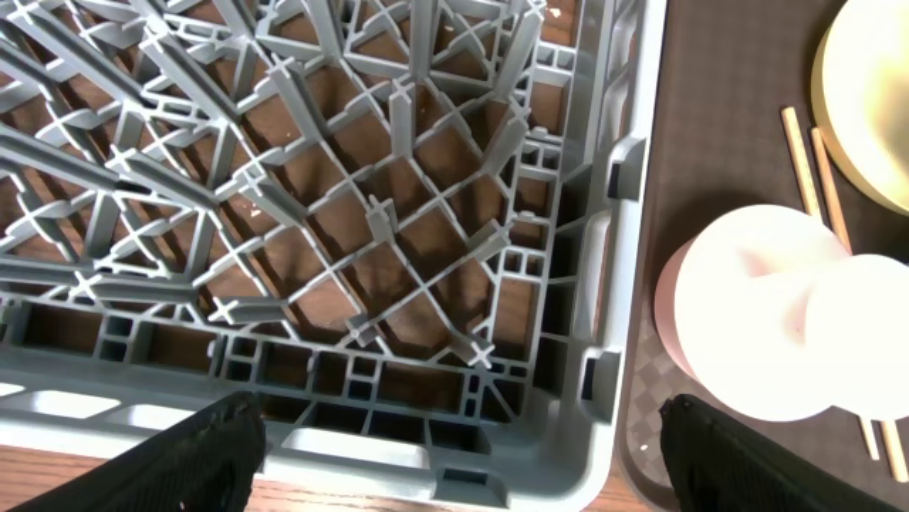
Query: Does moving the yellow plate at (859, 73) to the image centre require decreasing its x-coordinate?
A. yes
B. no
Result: A. yes
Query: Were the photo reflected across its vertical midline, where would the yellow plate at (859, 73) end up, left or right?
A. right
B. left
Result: B. left
